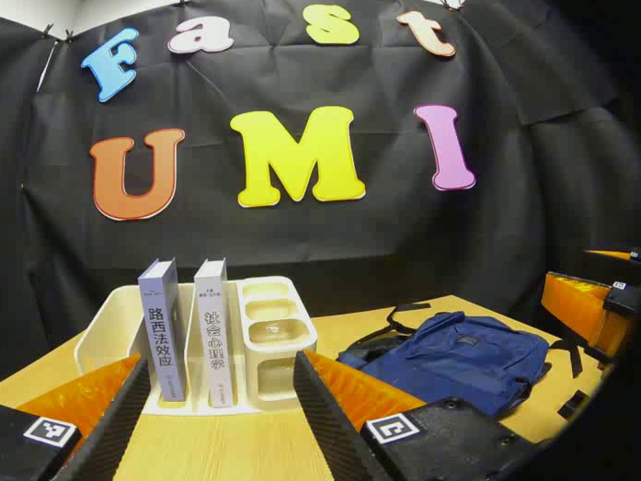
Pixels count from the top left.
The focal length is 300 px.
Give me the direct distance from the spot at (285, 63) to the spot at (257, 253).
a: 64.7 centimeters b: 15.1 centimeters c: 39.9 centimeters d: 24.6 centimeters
a: 64.7 centimeters

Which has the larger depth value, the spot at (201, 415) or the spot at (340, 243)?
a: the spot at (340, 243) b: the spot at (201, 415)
a: the spot at (340, 243)

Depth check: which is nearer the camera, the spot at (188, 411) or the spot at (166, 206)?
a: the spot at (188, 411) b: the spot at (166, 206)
a: the spot at (188, 411)

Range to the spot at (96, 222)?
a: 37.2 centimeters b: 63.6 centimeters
b: 63.6 centimeters

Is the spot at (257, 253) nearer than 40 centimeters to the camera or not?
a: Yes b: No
b: No

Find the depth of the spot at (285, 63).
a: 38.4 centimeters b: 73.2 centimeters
b: 73.2 centimeters

